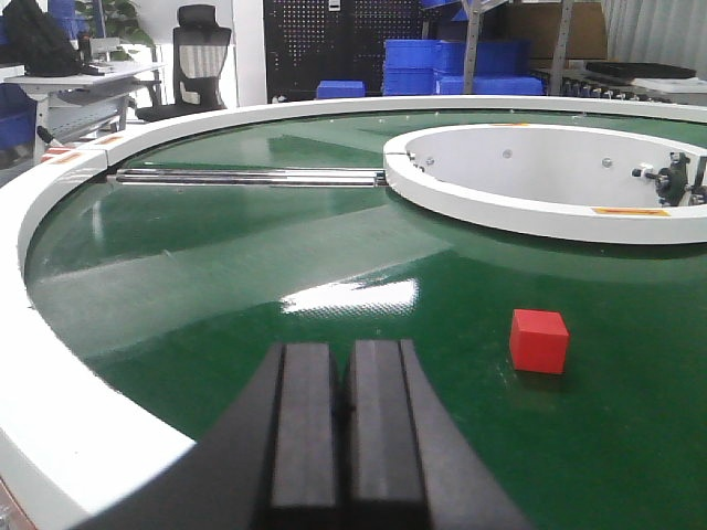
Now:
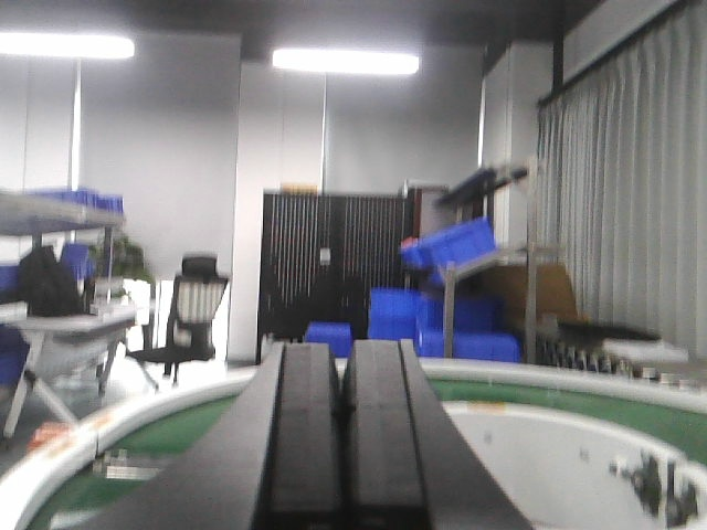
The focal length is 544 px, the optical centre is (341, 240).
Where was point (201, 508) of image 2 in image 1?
on the gripper
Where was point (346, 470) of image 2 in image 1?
on the gripper
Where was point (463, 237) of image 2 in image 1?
out of view
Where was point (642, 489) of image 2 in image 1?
[666, 186]
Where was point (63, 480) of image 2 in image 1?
[77, 184]
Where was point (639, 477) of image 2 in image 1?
[664, 176]
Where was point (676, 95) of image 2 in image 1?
out of view
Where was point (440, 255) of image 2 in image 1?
out of view
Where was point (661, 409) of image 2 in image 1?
[691, 126]
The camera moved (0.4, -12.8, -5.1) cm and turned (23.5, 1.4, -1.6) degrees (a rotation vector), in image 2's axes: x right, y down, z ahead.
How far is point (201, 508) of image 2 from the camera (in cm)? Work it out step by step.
In image 1: it moves with the camera, so can't triangulate
Depth ≈ 6.9 cm
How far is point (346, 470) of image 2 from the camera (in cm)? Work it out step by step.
In image 1: it moves with the camera, so can't triangulate
Depth ≈ 8.0 cm
